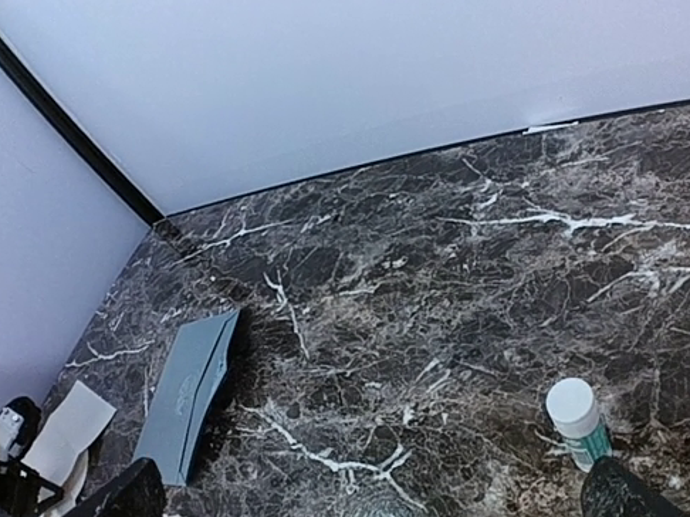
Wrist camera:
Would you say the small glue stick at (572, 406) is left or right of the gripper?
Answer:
Right.
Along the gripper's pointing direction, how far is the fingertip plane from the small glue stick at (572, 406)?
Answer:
Something like 9.1cm.
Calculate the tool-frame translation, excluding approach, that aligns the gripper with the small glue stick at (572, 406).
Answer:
Shift 9.3cm right and 6.9cm down.
